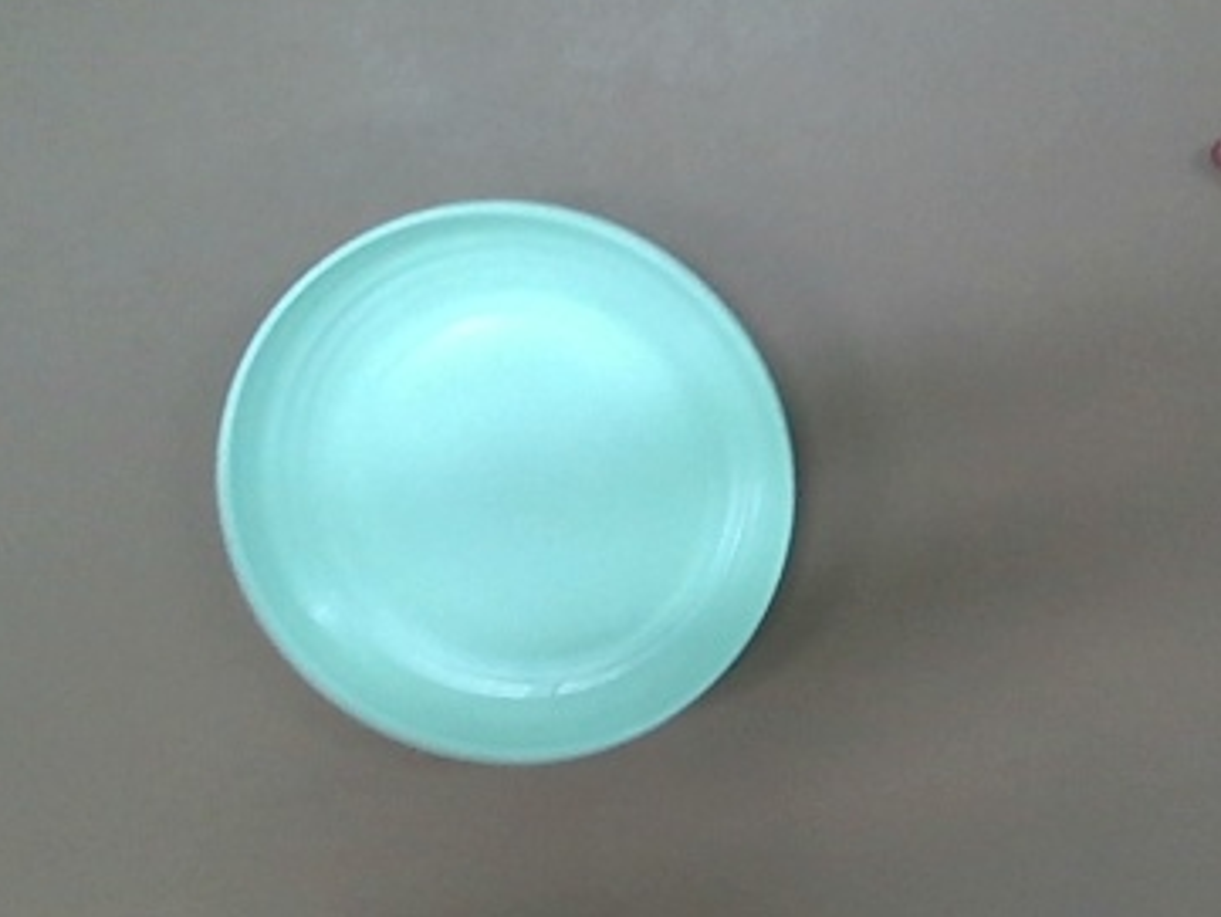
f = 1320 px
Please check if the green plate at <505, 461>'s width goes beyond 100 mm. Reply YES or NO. YES
